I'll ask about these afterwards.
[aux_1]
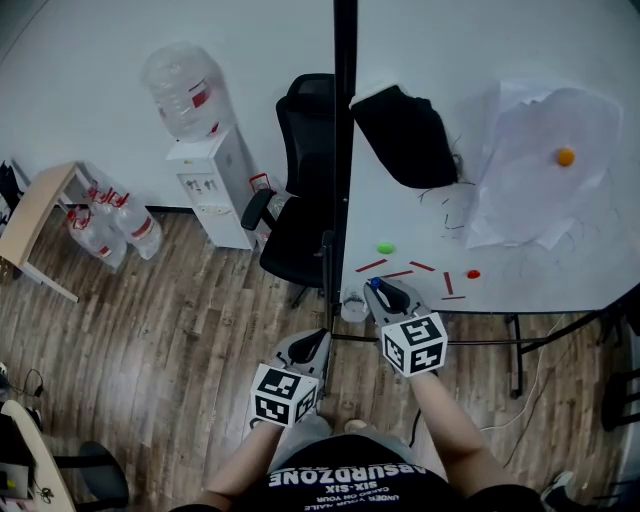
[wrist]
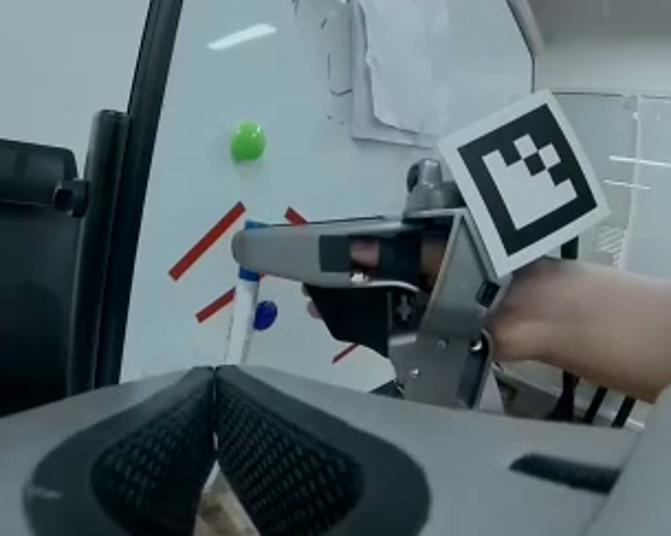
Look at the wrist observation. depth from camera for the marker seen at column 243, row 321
I'd say 0.226m.
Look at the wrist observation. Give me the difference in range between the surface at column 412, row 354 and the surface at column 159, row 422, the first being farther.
It's 0.111m farther away.
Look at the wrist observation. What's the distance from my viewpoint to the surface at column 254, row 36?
That's 0.212m.
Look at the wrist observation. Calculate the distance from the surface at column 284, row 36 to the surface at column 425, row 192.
Estimated: 0.179m.
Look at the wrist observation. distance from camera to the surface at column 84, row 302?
About 0.168m.
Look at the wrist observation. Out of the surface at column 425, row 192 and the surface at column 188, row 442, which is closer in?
Closer: the surface at column 188, row 442
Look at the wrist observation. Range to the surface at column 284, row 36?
Estimated at 0.233m.
